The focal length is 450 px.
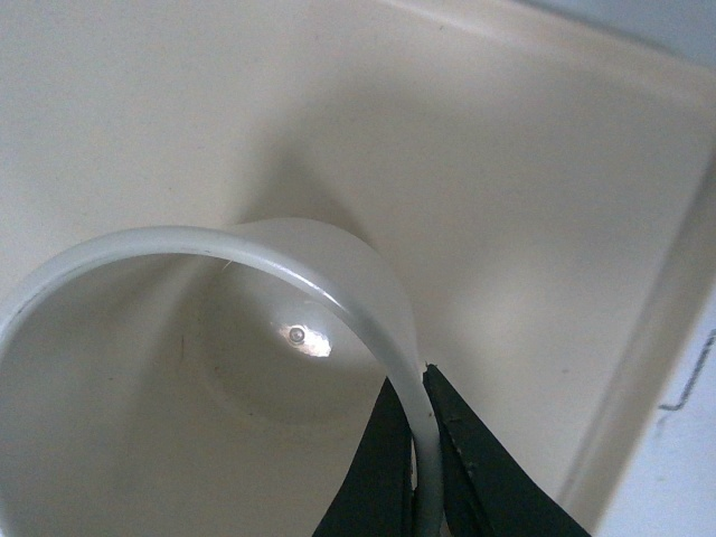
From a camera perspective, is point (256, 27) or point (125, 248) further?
point (256, 27)

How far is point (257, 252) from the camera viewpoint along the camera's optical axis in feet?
0.23

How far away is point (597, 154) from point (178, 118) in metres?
0.15

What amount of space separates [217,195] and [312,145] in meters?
0.04

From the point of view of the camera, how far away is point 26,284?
7.2cm

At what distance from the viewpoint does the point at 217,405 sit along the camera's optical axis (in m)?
0.16

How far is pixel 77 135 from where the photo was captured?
168 mm

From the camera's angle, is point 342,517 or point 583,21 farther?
point 583,21

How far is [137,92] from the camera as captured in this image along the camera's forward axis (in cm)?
16.3

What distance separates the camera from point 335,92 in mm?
158

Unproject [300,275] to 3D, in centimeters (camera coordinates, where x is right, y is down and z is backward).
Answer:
(-0.9, 0.0, -7.0)

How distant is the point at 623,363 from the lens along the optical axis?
0.16m

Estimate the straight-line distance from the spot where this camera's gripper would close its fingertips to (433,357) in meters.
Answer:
0.07

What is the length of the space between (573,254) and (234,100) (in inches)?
5.31

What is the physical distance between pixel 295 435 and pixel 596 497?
0.384 feet

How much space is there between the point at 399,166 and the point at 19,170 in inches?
5.80

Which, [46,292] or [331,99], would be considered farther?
[331,99]

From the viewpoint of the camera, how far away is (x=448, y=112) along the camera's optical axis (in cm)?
15.6

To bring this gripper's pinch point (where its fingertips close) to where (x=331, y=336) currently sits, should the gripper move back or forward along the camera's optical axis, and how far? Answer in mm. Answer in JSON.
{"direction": "forward", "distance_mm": 61}

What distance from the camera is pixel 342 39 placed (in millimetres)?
156

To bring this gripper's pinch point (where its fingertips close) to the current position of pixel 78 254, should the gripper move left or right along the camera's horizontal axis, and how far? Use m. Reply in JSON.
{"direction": "left", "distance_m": 0.053}

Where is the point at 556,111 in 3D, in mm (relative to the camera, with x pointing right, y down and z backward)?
(69, -57, -154)

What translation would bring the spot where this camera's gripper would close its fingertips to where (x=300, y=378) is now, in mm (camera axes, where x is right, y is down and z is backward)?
(-29, 16, -62)

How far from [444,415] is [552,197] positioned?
0.11 metres

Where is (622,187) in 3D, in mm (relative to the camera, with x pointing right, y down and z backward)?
(93, -31, -156)
